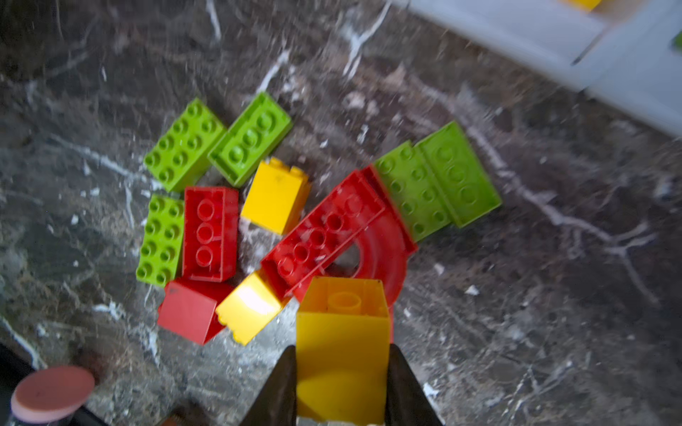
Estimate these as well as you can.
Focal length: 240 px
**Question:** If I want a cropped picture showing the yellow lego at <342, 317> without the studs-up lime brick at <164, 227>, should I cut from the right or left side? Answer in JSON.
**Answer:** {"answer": "left"}

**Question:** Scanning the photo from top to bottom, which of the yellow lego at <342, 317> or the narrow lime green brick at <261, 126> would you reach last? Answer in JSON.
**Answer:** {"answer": "the yellow lego"}

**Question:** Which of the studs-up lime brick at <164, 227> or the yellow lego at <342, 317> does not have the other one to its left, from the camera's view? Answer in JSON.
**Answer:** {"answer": "the studs-up lime brick"}

